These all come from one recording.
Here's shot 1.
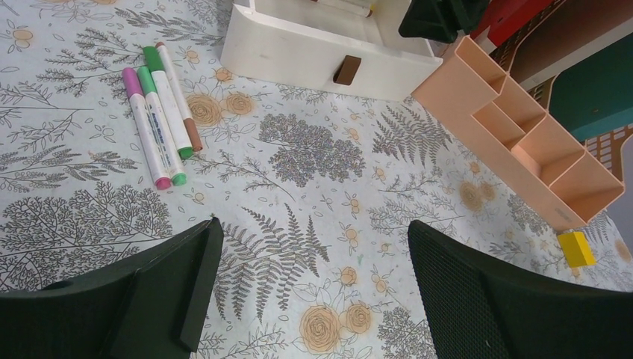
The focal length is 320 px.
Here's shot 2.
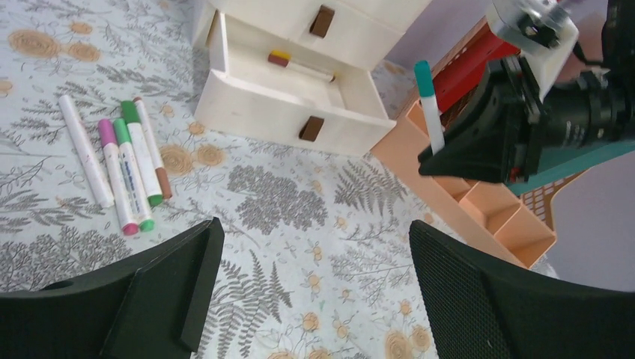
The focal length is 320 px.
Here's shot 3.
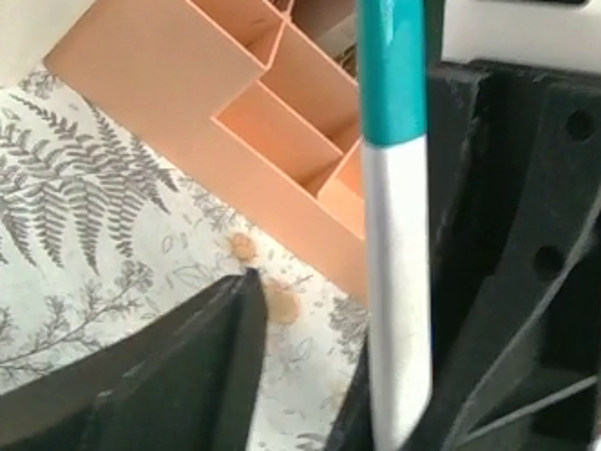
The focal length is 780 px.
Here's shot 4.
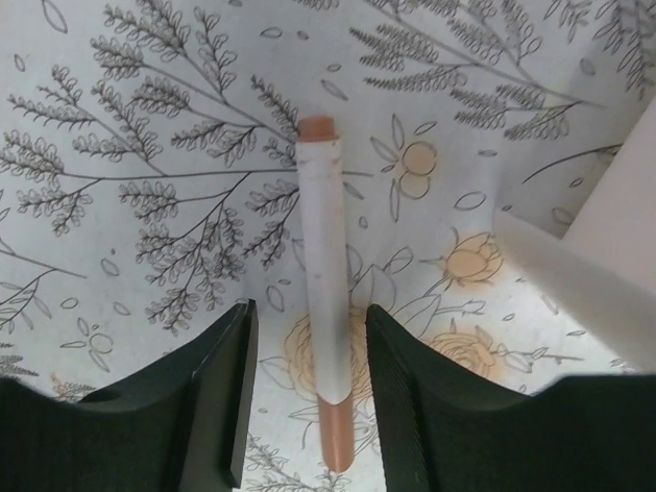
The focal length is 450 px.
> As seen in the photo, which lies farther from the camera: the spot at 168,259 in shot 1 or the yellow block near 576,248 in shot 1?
the yellow block near 576,248 in shot 1
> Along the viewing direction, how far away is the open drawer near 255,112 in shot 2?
14.8 inches
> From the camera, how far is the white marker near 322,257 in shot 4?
5.7 inches
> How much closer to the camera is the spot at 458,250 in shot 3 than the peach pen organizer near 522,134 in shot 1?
10.4 inches
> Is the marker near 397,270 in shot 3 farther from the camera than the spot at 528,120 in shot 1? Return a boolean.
false
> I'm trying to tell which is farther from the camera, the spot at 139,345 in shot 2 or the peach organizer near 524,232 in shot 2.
the peach organizer near 524,232 in shot 2
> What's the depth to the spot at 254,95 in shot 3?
18.1 inches
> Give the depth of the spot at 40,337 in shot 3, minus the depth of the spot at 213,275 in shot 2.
8.5 inches
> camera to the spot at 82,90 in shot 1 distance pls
11.0 inches
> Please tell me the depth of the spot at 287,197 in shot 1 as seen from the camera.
12.7 inches
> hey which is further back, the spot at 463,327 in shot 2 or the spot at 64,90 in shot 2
the spot at 64,90 in shot 2
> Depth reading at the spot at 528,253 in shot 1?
17.8 inches
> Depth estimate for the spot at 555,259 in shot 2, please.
28.4 inches
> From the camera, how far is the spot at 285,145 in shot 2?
17.3 inches
